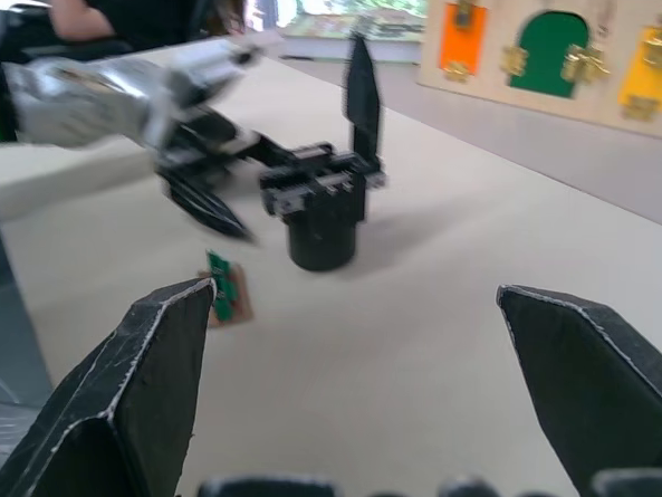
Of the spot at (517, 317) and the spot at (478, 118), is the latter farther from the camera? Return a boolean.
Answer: true
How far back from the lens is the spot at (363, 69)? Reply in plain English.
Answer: 9.2 in from the camera.
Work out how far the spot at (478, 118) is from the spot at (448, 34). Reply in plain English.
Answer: It's about 4.7 in.
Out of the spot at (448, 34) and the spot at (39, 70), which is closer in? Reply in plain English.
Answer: That's the spot at (39, 70).
